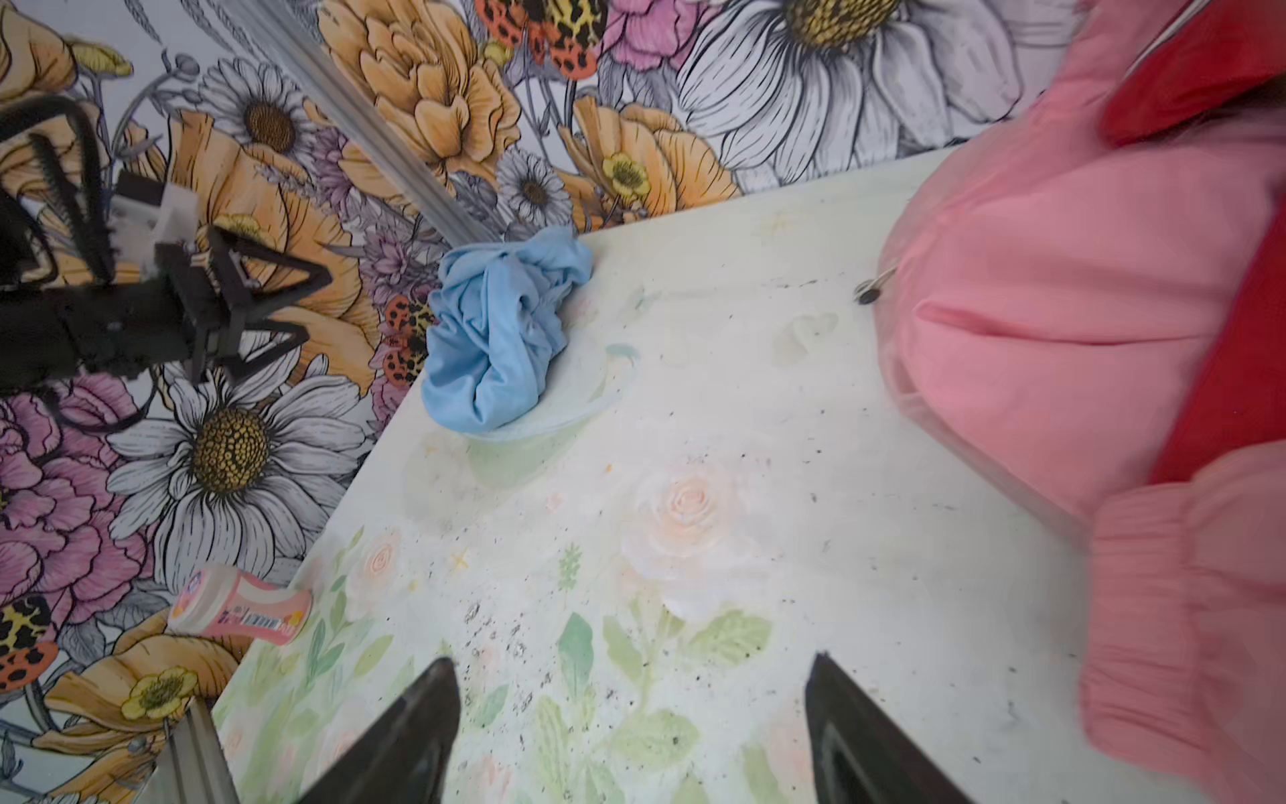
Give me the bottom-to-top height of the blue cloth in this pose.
approx. 103 millimeters
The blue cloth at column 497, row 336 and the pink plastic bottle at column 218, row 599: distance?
approx. 379 millimeters
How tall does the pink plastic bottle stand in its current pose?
approx. 107 millimeters
